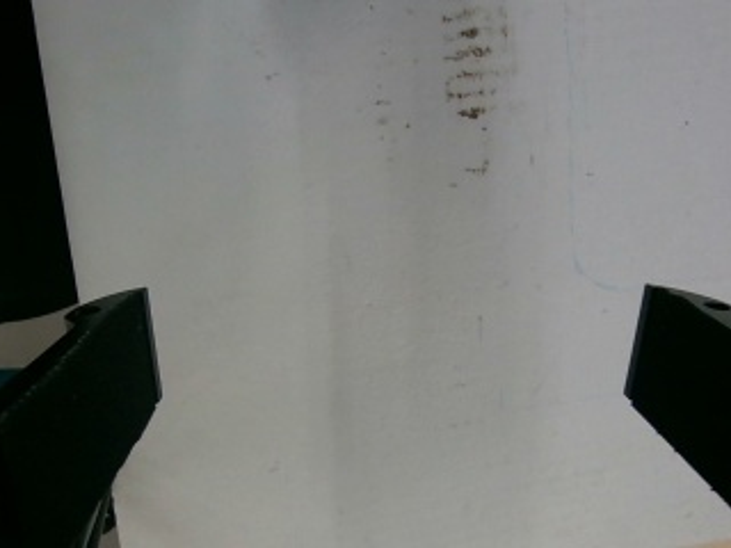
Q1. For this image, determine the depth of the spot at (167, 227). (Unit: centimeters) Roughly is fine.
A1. 28 centimeters

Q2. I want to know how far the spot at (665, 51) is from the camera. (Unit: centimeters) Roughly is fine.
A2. 31 centimeters

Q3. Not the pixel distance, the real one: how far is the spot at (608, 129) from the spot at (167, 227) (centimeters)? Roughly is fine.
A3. 27 centimeters

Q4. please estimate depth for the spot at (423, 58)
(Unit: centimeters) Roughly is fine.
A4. 29 centimeters

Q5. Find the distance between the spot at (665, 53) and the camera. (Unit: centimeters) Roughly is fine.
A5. 31 centimeters

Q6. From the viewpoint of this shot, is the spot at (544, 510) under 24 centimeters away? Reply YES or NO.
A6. NO

